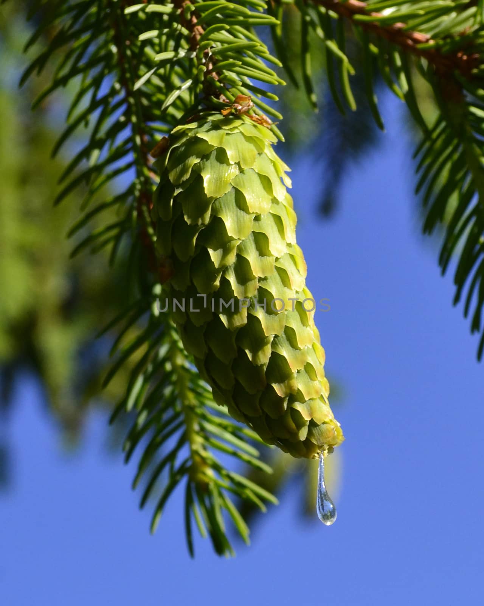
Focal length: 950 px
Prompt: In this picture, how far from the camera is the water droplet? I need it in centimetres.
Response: 26.6

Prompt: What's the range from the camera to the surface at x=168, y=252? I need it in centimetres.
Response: 25.3

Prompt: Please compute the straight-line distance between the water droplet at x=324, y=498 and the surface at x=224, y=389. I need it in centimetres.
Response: 4.6

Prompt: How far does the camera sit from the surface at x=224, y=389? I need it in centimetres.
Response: 24.9

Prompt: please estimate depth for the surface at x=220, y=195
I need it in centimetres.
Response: 24.8

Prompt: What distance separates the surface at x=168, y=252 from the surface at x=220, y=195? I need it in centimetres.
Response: 2.1

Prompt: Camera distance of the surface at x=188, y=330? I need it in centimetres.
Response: 25.0

